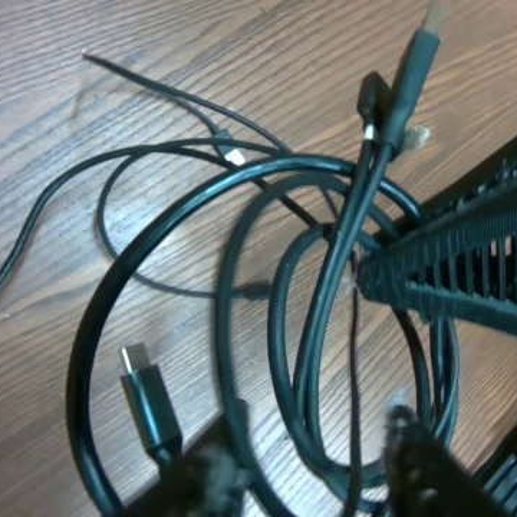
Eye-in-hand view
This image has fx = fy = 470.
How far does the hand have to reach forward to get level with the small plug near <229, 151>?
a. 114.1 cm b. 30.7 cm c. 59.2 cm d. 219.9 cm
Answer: b
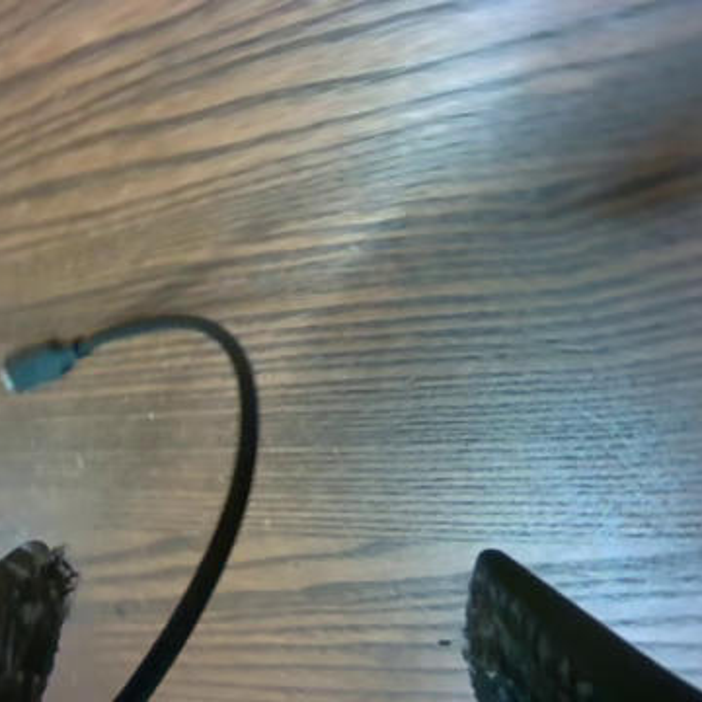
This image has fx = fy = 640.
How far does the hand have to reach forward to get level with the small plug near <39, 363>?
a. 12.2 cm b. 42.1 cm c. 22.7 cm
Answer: a
